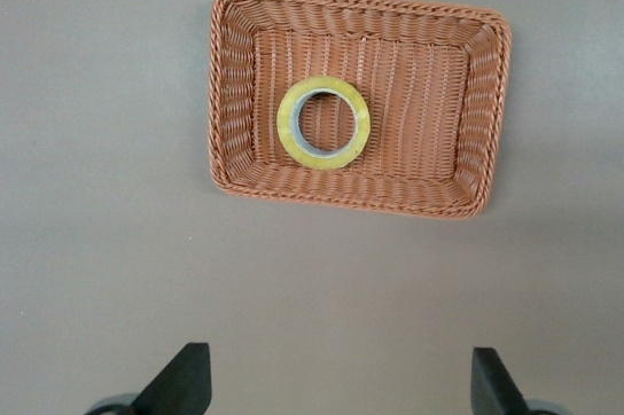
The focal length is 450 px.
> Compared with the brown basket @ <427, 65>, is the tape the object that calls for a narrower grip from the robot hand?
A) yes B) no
A
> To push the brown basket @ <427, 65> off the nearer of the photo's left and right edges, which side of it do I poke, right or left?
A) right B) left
B
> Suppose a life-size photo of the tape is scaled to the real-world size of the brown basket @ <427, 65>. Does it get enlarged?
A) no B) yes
B
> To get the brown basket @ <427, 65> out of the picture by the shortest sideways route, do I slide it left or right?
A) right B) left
A
